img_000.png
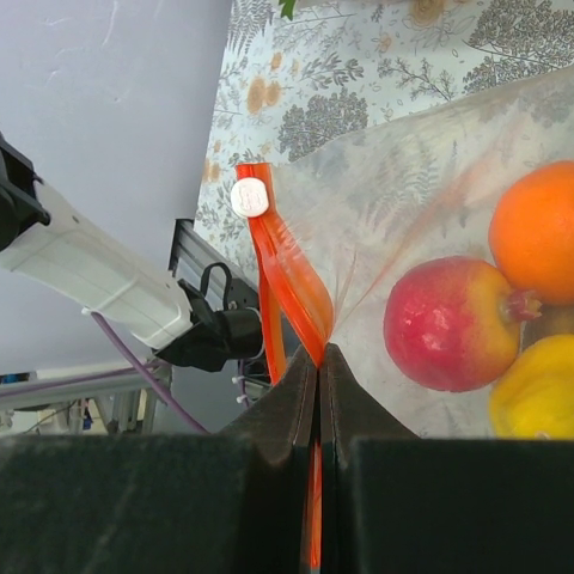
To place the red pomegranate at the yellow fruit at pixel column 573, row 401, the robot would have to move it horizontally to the right in the image.
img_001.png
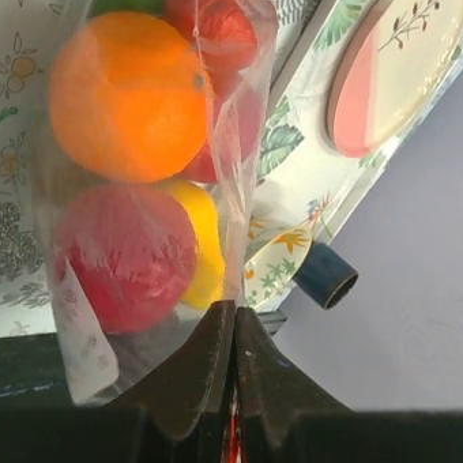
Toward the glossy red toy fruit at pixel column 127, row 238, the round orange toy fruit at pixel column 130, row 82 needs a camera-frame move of 0.0 inches left, 2.5 inches down and 0.0 inches back.
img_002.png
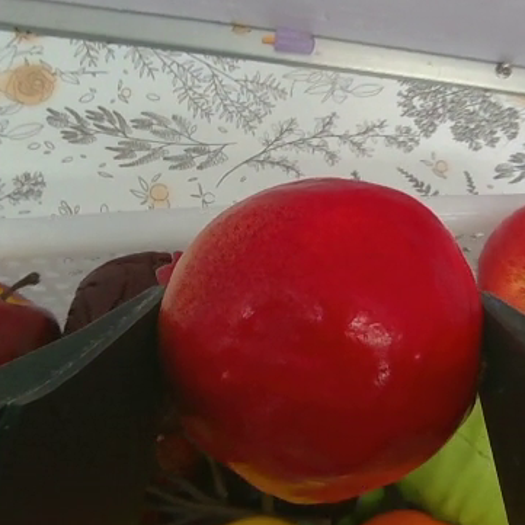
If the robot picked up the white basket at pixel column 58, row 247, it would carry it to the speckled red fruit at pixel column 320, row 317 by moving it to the right in the frame.
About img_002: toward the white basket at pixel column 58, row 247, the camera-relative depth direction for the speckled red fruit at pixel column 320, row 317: farther
